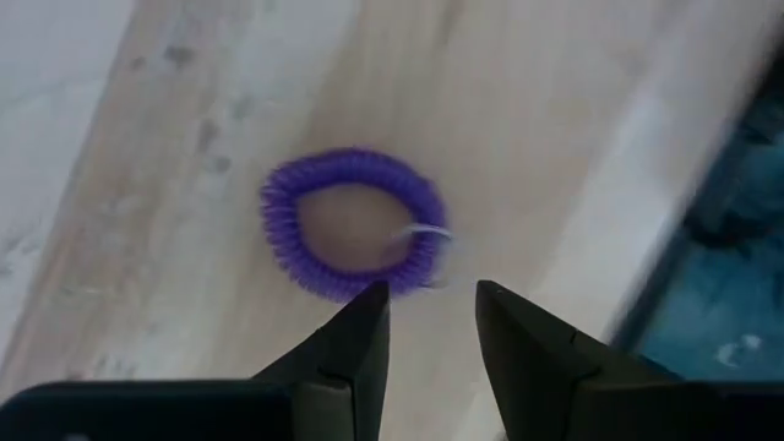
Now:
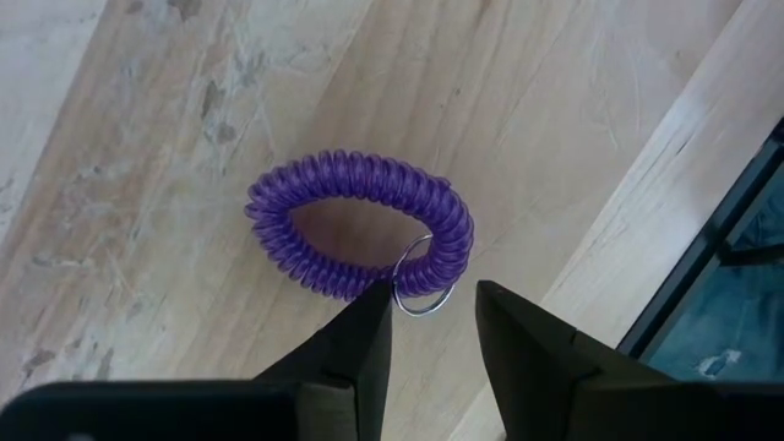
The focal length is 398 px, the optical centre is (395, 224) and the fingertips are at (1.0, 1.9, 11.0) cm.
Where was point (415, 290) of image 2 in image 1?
[407, 286]
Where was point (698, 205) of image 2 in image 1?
[669, 192]
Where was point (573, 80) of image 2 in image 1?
[536, 85]
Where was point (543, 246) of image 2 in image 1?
[526, 240]
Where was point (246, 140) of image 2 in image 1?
[241, 168]
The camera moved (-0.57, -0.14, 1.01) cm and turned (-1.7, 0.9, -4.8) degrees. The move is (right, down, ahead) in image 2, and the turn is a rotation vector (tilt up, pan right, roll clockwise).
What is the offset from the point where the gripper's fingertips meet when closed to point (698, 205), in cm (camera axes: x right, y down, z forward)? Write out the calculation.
Match in image 1: (669, 192)
Lens distortion: small
Corrected for the turn = (669, 192) rotated by (1.7, -0.9, 4.8) degrees = (663, 203)
Shift in x = 663 − 698 = -35 px
Pixels from centre = 663 − 395 = 268 px
Depth = (focal length × move right − pixels from centre × move ahead) ÷ shift = (398 × (-0.57) − 268 × 1.01) ÷ (-35) = (-226.86 − 270.68) ÷ (-35) = -497.54 ÷ (-35) = 14.2 cm
Right of the camera ≈ 11.0 cm
Down from the camera ≈ -0.7 cm
Offset = (right, down, depth) − fingertips = (11.0, -0.7, 14.2) − (1.0, 1.9, 11.0) = (10.0, -2.6, 3.2) cm
Between the fingers? no
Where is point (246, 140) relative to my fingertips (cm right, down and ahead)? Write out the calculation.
Match in image 1: (241, 168)
Lens distortion: small
Corrected for the turn = (241, 168) rotated by (1.7, -0.9, 4.8) degrees = (239, 142)
Shift in x = 239 − 246 = -7 px, too small to triangulate
Depth by eye ≈ 9.5 cm
Right of the camera = (x − centre x) × depth ÷ focal length = (246 − 395) × 9.5 ÷ 398 = -3.6 cm
Down from the camera = (y − centre y) × depth ÷ focal length = (140 − 224) × 9.5 ÷ 398 = -2.0 cm
Offset = (right, down, depth) − fingertips = (-3.6, -2.0, 9.5) − (1.0, 1.9, 11.0) = (-4.6, -3.9, -1.5) cm
Between the fingers? no
